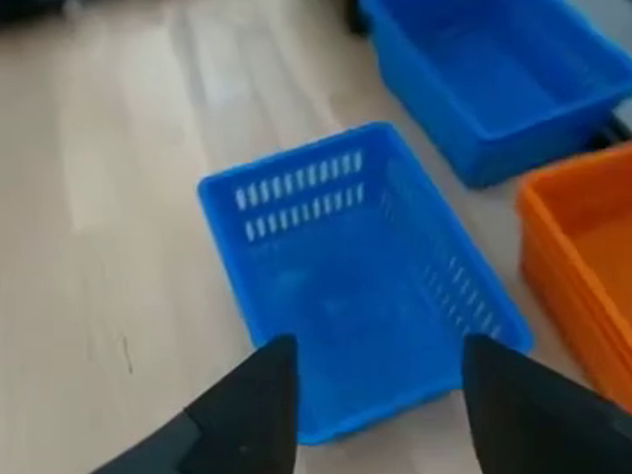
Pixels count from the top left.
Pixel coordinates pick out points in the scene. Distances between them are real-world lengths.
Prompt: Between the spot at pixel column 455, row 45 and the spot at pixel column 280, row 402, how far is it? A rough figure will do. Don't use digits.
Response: Seventeen inches.

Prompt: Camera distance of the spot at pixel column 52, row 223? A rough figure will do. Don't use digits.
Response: Fifteen inches.

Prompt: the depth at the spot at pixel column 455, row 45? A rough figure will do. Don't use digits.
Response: Eighteen inches.

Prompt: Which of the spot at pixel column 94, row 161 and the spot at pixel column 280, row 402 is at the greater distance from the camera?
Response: The spot at pixel column 94, row 161.

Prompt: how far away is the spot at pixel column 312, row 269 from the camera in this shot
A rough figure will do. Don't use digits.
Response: Fourteen inches.

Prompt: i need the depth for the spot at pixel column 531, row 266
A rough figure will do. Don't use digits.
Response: Twelve inches.

